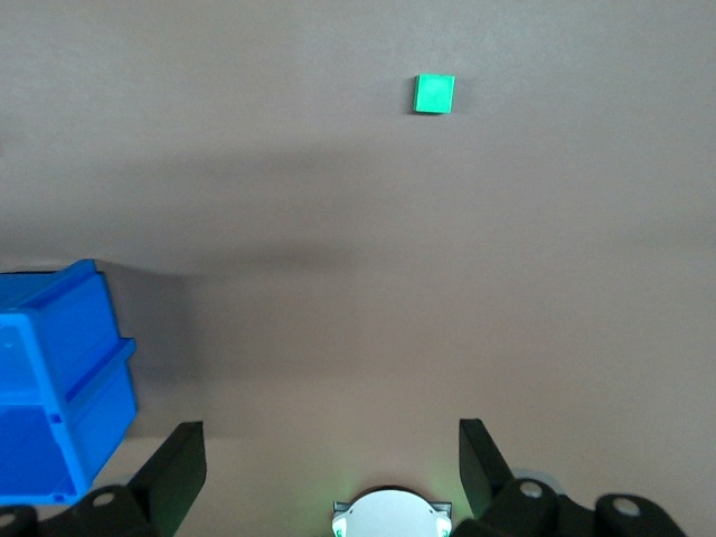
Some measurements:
Input: Is the gripper opening of 5cm too narrow to fit around the green cube at x=433, y=88? Format: JSON
Output: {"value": false}
Input: To get to the blue bin at x=68, y=408, must the green cube at x=433, y=88 move right or left in the picture? Format: JSON
Output: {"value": "left"}
Input: Within the camera frame, is the blue bin at x=68, y=408 situated up or down from the green cube at x=433, y=88? Format: JSON
Output: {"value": "down"}
